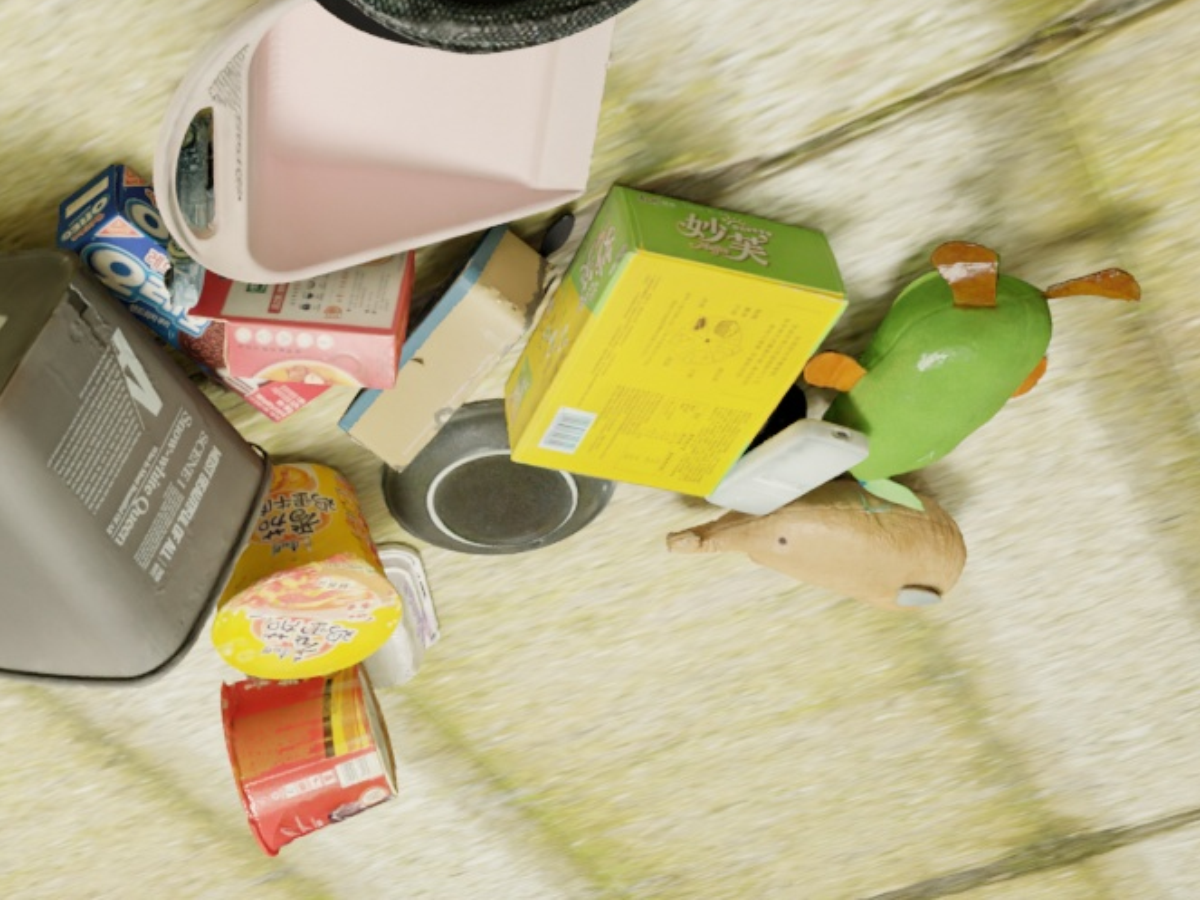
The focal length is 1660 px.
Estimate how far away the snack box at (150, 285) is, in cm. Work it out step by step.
Opposite edges: (82, 185), (283, 420)
Actual span ~ 20.1 cm
Span in pixels = sqrt((283 - 82)**2 + (420 - 185)**2) = 309 px
Depth = focal length * actual span / span in pixels = 1660 * 20.1 / 309 = 108.0 cm
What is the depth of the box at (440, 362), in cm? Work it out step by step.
Opposite edges: (532, 247), (369, 451)
Actual span ~ 17.1 cm
Span in pixels = sqrt((532 - 369)**2 + (451 - 247)**2) = 261 px
Depth = focal length * actual span / span in pixels = 1660 * 17.1 / 261 = 108.8 cm
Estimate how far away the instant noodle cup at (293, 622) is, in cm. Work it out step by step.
Opposite edges: (220, 656), (433, 601)
Actual span ~ 17.7 cm
Span in pixels = sqrt((433 - 220)**2 + (656 - 601)**2) = 220 px
Depth = focal length * actual span / span in pixels = 1660 * 17.7 / 220 = 133.6 cm
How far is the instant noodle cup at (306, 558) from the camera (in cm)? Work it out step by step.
Opposite edges: (306, 462), (306, 678)
Actual span ~ 15.8 cm
Span in pixels = 678 - 462 = 216 px
Depth = focal length * actual span / span in pixels = 1660 * 15.8 / 216 = 121.4 cm
